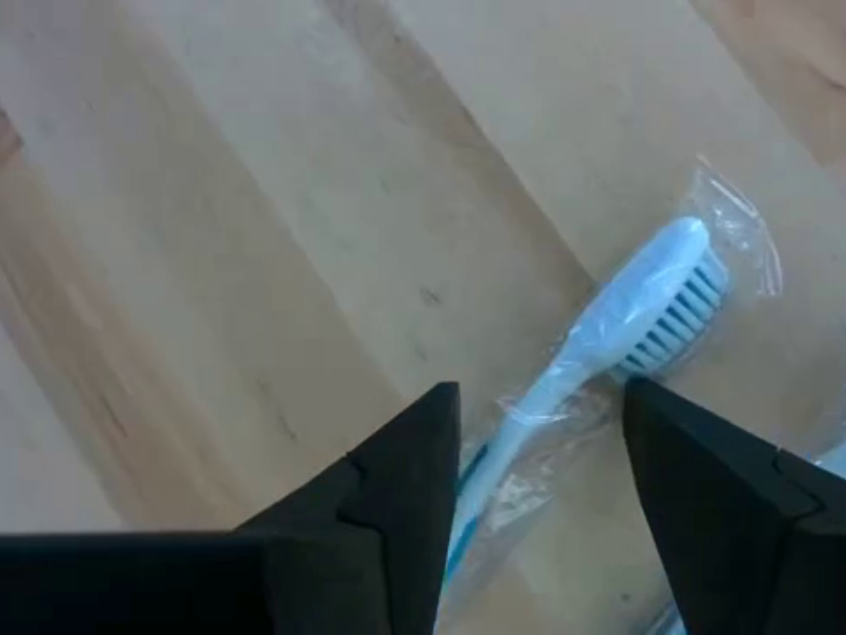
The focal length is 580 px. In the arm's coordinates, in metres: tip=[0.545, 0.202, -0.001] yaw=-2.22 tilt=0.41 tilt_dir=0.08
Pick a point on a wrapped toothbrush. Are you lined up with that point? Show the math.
Wrapped toothbrush: pixel (619, 339)
Spot straight below the gripper: (556, 408)
Gap right in the image ≈ 0.012 m
Gap up in the image ≈ 0.014 m
Image right, in the arm's axes = (cos(yaw), sin(yaw)) = (cos(-2.22), sin(-2.22)) = (-0.605, -0.797)
Image up, in the arm's axes = (-sin(yaw), cos(yaw)) = (0.797, -0.605)
Move = gap right × image right + gap up × image up = 0.012 × (-0.605, -0.797) + 0.014 × (0.797, -0.605) = (0.004, -0.018) m
Goal = tip + move = (0.545, 0.202) + (0.004, -0.018) = (0.549, 0.184) m
Distance to move = √(0.004² + (-0.018)²) = 0.018 m
Lined up (within 0.02 m)? 0.018 < 0.02, so yes
